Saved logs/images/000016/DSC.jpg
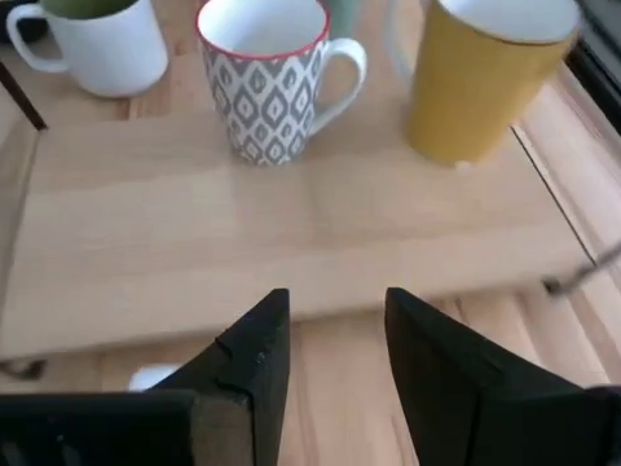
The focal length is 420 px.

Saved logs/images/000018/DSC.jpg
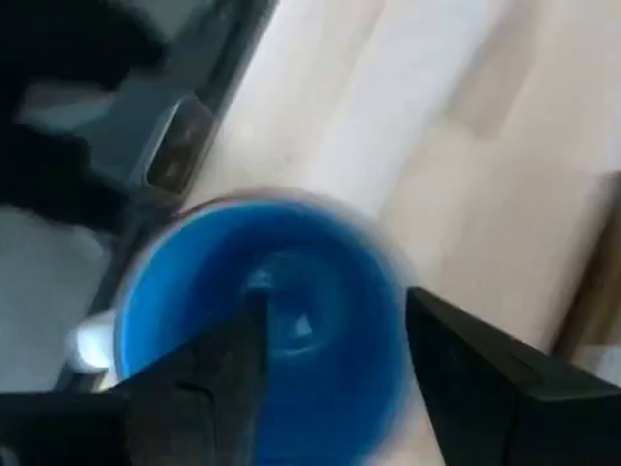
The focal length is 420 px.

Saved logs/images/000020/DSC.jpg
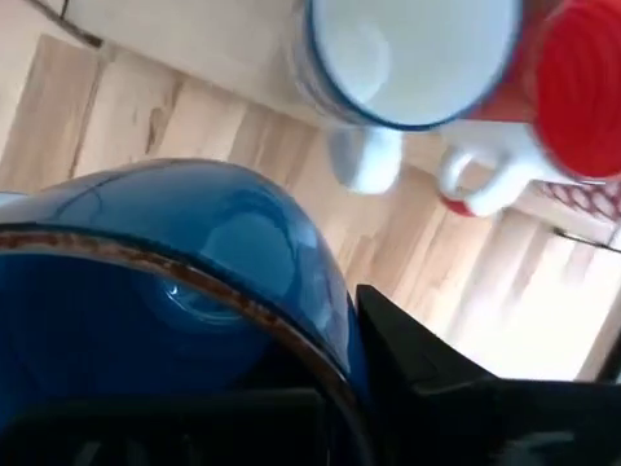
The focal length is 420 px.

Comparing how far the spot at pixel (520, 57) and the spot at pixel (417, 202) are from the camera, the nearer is the spot at pixel (520, 57).
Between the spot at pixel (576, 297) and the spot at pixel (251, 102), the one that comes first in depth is the spot at pixel (251, 102).
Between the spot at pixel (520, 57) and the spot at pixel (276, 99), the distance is 134 millimeters.
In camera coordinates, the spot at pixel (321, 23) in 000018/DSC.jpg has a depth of 214 millimeters.
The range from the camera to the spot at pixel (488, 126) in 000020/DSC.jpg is 201 millimeters.
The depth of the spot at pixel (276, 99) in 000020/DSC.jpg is 253 millimeters.
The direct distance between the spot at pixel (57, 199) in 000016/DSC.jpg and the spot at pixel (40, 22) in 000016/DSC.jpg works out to 252 millimeters.
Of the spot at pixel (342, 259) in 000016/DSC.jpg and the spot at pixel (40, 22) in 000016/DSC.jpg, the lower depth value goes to the spot at pixel (342, 259) in 000016/DSC.jpg.
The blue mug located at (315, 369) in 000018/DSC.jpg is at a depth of 194 millimeters.
